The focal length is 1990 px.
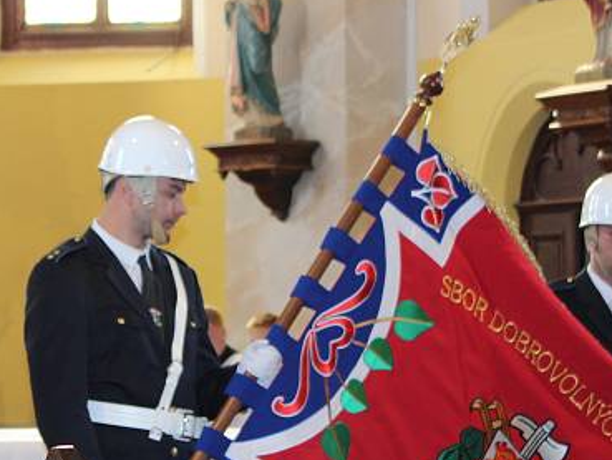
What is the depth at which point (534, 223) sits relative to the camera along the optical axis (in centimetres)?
1234

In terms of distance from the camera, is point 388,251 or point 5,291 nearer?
point 388,251

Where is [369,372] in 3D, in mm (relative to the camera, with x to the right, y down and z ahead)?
(177, 401, 5615)

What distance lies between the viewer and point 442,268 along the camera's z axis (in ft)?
18.8

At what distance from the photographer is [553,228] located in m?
12.1

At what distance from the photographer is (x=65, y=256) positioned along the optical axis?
517 cm

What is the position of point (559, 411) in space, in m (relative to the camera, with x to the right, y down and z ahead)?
(0.72, 0.51, 5.68)

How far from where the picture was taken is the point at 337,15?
13.5 m

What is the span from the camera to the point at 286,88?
13.9 meters

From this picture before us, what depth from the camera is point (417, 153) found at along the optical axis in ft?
18.8

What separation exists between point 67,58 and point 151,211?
34.2 ft

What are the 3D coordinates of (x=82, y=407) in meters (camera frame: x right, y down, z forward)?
(-0.57, 0.45, 5.03)

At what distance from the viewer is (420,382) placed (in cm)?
562

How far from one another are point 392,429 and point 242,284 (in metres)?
8.60

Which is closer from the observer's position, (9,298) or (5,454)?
(5,454)

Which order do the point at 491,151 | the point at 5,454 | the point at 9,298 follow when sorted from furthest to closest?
1. the point at 9,298
2. the point at 491,151
3. the point at 5,454

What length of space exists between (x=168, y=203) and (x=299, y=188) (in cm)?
846

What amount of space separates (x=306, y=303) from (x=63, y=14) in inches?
421

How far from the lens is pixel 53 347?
5075 millimetres

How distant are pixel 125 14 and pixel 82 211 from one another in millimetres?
1687

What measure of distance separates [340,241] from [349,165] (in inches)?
312

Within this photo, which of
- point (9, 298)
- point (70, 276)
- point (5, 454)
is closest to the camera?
point (70, 276)

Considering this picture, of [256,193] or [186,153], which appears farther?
[256,193]
